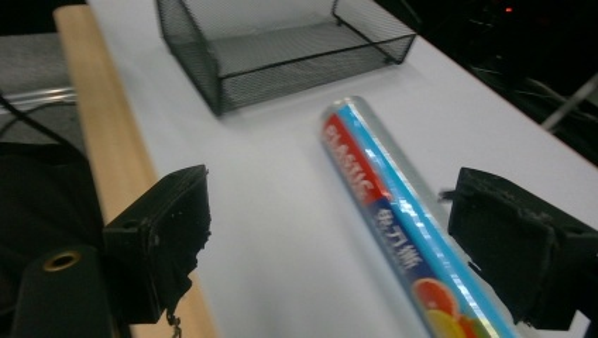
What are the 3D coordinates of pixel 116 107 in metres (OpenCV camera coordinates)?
(-0.203, -0.068, 0.340)

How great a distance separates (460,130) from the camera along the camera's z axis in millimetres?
407

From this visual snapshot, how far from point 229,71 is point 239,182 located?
178 mm

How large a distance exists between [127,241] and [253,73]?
0.893ft

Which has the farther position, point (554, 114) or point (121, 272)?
point (554, 114)

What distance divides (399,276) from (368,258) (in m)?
0.030

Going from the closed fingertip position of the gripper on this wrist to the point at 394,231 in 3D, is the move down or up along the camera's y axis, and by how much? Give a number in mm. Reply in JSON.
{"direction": "down", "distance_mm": 43}

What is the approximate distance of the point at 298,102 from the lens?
14.95 inches

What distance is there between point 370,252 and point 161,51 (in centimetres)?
35.2

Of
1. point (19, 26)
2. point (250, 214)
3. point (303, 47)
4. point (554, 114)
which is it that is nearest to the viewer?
point (250, 214)

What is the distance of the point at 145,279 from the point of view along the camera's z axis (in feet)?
0.206

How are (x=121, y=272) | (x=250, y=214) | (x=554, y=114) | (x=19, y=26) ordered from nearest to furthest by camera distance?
(x=121, y=272) < (x=250, y=214) < (x=19, y=26) < (x=554, y=114)

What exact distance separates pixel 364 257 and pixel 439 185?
0.439ft

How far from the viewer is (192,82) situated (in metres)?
0.358

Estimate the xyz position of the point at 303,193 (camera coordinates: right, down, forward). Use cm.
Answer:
(0.5, 2.4, 29.8)

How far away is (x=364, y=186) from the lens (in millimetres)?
269

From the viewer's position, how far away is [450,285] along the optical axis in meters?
0.210

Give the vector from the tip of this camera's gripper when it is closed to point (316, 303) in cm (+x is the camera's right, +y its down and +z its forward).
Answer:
(0.5, 9.7, 12.3)

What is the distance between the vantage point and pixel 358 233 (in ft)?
0.923

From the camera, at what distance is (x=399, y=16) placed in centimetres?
45.7

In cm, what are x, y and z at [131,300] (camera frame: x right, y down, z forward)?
(-3.5, 2.8, 6.4)

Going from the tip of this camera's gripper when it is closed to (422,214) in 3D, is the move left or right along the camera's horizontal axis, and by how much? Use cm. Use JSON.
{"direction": "right", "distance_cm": 8.7}

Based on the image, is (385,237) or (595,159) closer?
(385,237)

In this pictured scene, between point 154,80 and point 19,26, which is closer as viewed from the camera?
point 154,80

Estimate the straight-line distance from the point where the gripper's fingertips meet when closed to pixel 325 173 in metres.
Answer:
0.206

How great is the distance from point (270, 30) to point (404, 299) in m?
0.411

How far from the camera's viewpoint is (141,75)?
14.16 inches
